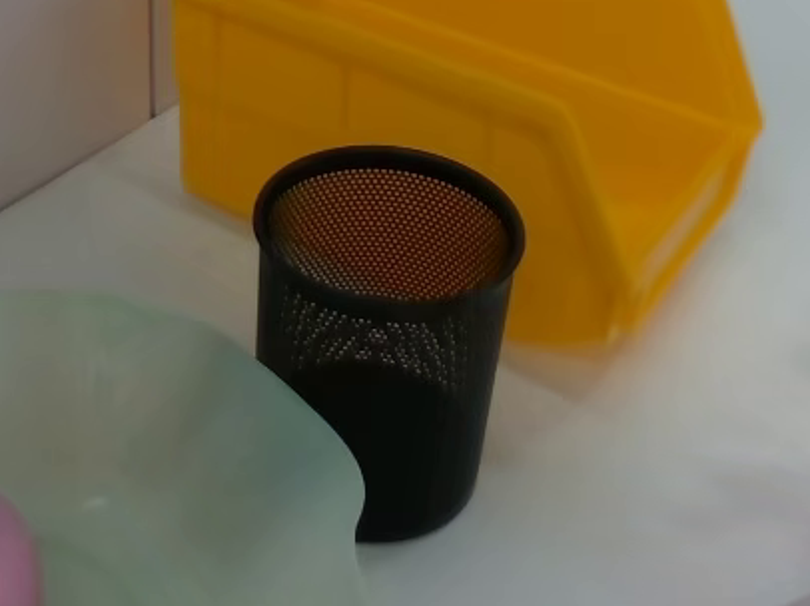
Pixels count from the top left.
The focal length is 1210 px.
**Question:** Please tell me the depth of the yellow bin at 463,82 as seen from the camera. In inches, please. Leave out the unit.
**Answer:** 16.4

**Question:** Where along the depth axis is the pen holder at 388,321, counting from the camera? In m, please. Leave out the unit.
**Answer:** 0.345

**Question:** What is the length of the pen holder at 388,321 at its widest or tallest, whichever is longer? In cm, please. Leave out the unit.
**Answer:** 12.8

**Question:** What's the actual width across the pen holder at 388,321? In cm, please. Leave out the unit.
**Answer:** 7.5

